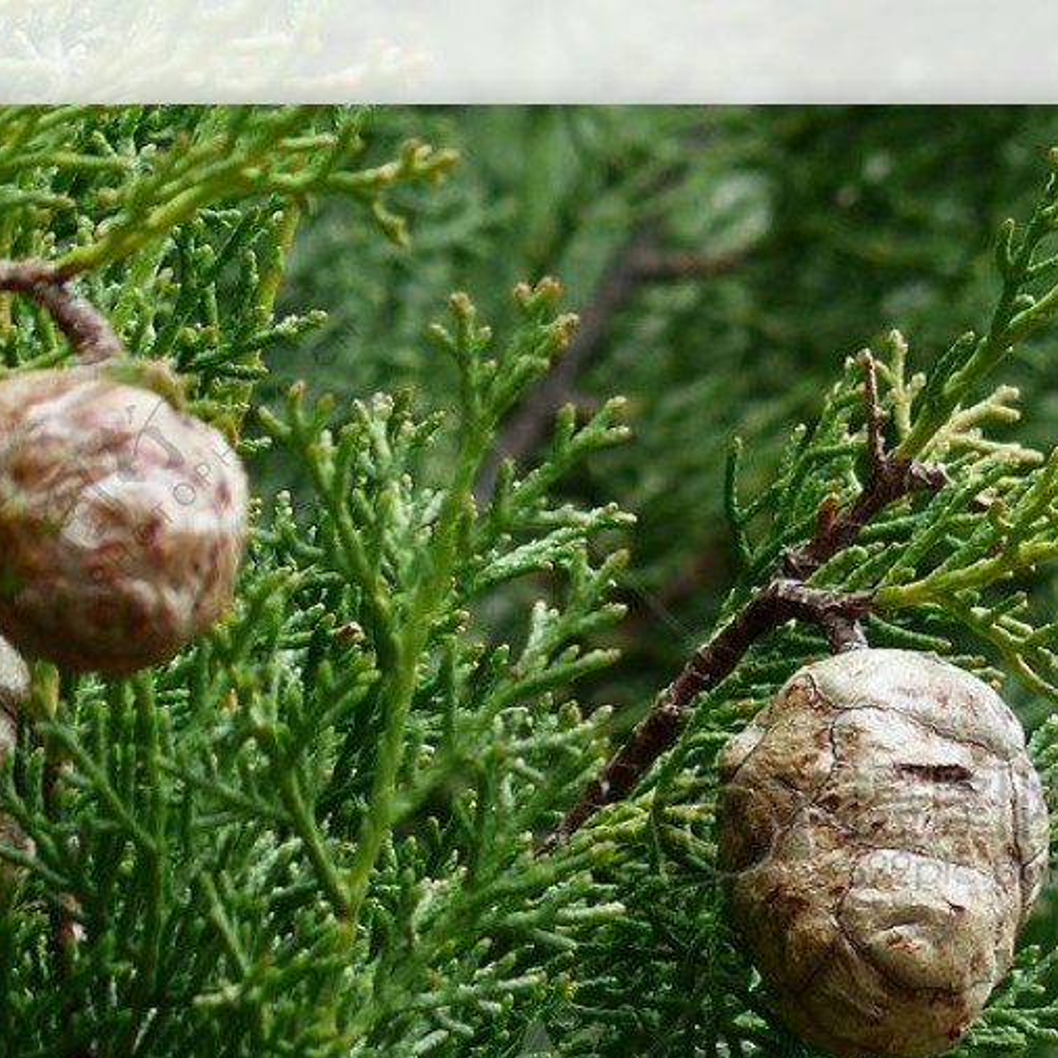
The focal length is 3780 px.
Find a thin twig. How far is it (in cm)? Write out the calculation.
Position in the image: (766, 612)
Edge pixels: (556, 844), (906, 458)
Size in pixels = sqrt((906 - 556)**2 + (844 - 458)**2) = 521 px
Physical size ~ 4.0 cm
Depth = focal length * physical size / size in pixels = 3780 * 4.0 / 521 = 29.0 cm
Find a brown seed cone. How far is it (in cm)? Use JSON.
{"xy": [881, 850], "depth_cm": 26.8}
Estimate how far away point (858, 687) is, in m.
0.272
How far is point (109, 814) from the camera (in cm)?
27.0
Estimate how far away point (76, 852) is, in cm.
27.6
